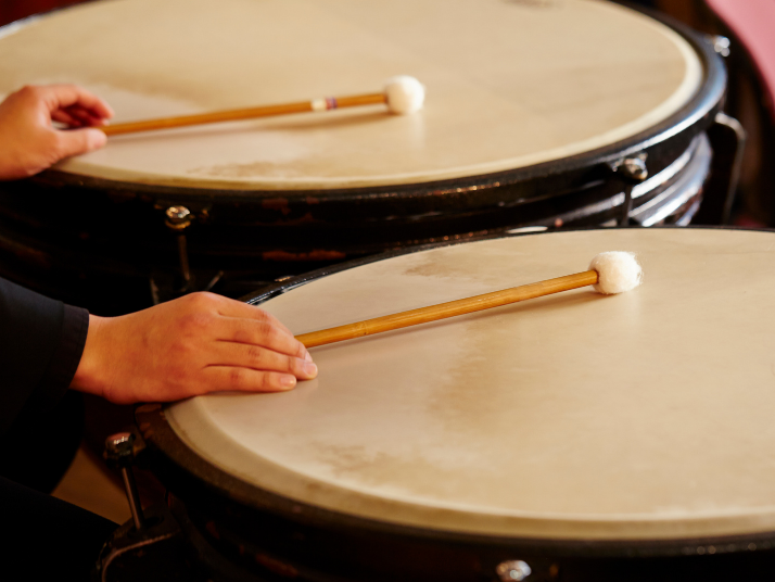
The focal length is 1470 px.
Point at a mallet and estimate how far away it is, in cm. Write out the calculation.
Location: (598, 277)
Opposite edges: (295, 338), (638, 267)
Apparent size = √((638 − 295)² + (338 − 267)²) = 350 px
Real size ≈ 28.5 cm
Depth = focal length × real size ÷ apparent size = 1470 × 28.5 ÷ 350 = 119.7 cm
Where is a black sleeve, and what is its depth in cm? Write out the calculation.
Location: (15, 350)
Opposite edges: (1, 432), (20, 287)
Apparent size = √((20 − 1)² + (432 − 287)²) = 146 px
Real size ≈ 11.2 cm
Depth = focal length × real size ÷ apparent size = 1470 × 11.2 ÷ 146 = 112.8 cm
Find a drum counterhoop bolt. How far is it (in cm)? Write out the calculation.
Location: (126, 467)
Opposite edges: (116, 434), (139, 530)
Apparent size = √((139 − 116)² + (530 − 434)²) = 99 px
Real size ≈ 7.1 cm
Depth = focal length × real size ÷ apparent size = 1470 × 7.1 ÷ 99 = 105.4 cm
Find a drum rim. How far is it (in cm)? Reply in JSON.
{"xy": [347, 521], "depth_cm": 95.0}
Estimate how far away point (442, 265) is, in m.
1.289
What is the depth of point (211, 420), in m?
1.066
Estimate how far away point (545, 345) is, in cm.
114.4
